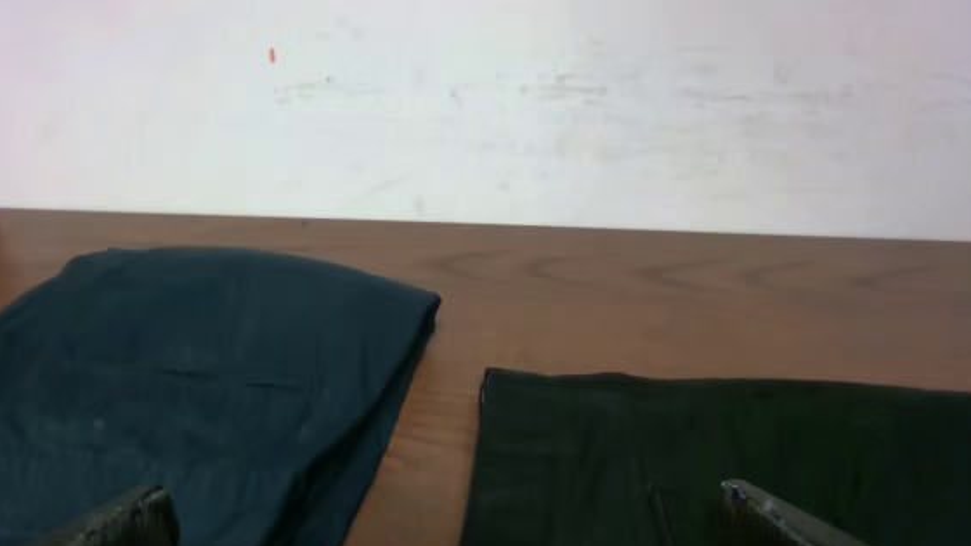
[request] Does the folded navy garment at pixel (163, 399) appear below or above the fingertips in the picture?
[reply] above
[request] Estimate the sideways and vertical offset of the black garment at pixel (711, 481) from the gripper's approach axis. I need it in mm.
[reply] right: 143, down: 141
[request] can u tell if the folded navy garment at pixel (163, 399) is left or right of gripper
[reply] left
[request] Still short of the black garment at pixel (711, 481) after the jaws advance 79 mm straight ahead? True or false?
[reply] true
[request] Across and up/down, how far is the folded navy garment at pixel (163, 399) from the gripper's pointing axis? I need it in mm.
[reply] left: 150, down: 100
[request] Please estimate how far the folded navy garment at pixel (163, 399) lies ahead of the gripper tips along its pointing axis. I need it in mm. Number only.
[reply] 177
